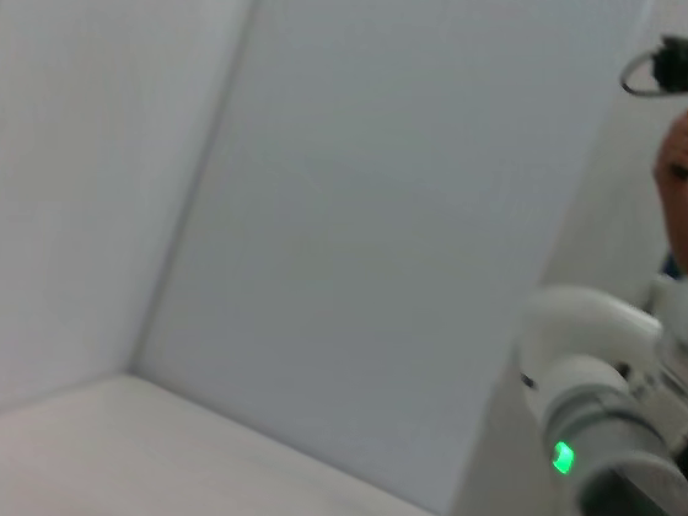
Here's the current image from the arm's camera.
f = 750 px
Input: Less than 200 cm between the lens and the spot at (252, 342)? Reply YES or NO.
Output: YES
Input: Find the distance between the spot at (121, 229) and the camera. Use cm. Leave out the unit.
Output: 72.2
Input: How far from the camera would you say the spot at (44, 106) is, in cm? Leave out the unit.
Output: 55.0
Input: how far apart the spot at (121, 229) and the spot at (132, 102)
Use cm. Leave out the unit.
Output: 12.9
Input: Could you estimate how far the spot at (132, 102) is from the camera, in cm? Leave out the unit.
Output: 66.0
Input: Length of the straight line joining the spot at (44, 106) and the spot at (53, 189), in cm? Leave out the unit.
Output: 7.4
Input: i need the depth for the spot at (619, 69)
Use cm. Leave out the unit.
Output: 72.8
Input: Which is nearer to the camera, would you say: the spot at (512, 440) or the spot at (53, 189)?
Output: spot at (53, 189)
